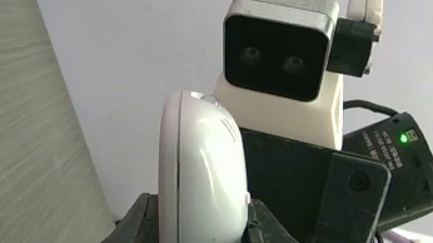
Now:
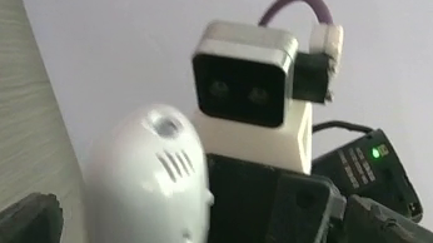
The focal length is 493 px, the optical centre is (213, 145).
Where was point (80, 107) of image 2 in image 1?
[81, 69]
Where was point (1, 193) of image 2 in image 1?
[3, 160]
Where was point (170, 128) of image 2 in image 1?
moved
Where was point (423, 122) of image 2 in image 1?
[432, 92]
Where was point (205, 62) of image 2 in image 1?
moved
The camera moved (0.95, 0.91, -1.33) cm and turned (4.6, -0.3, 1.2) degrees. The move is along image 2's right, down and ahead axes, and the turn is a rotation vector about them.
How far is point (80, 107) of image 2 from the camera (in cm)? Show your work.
Match in image 1: (81, 69)
Lens distortion: small
Corrected for the turn = (81, 69) rotated by (-4.6, 0.3, -1.2) degrees = (84, 112)
Disparity in y = 112 - 107 = 5 px, too small to triangulate
Estimated depth ≈ 74.4 cm
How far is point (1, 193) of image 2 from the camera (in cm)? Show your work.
Match in image 1: (3, 160)
Lens distortion: small
Corrected for the turn = (3, 160) rotated by (-4.6, 0.3, -1.2) degrees = (6, 204)
Disparity in y = 204 - 193 = 11 px
Pixels from centre = 204 - 145 = 59 px
Depth = (focal length * move down - pixels from centre * move ahead) / disparity = (493 * 0.91 - 59 * (-1.33)) / 11 = (448.63 - (-78.47)) / 11 = 527.1 / 11 = 47.9 cm
